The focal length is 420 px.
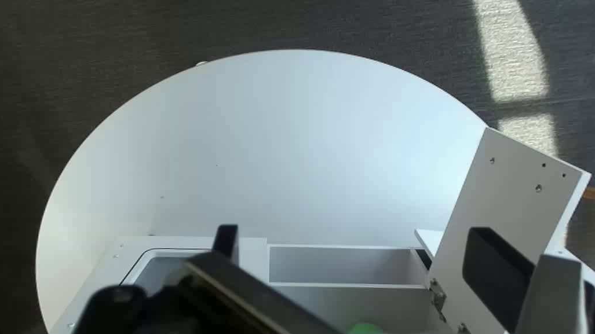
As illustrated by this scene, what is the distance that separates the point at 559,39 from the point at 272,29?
93.7 cm

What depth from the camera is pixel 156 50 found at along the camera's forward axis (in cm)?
140.5

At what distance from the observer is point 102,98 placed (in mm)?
1442

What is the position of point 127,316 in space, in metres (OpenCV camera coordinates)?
(-0.037, 0.033, 0.091)

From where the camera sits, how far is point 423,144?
74.3cm

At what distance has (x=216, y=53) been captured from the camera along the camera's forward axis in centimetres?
141.8

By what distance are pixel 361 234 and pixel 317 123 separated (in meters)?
0.230

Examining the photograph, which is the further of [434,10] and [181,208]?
[434,10]

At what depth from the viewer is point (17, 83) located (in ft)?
4.640

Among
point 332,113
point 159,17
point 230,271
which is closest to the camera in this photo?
point 230,271

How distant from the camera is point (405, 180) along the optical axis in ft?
2.506

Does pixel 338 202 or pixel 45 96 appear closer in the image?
pixel 338 202

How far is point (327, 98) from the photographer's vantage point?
2.320 ft

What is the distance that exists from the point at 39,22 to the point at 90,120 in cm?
34.0

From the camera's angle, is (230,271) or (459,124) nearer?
(230,271)

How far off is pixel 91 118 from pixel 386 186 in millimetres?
1139

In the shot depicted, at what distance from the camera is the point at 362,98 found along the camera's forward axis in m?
0.710

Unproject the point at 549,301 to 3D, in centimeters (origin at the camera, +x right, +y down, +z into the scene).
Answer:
(6.2, 3.4, 10.8)

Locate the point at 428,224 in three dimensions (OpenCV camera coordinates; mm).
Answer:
(240, 106, 794)

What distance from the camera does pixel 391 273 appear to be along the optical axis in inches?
28.79

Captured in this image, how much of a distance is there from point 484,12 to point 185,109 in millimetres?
1136

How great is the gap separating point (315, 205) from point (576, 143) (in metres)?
1.250

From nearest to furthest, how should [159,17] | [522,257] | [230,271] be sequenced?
1. [230,271]
2. [522,257]
3. [159,17]
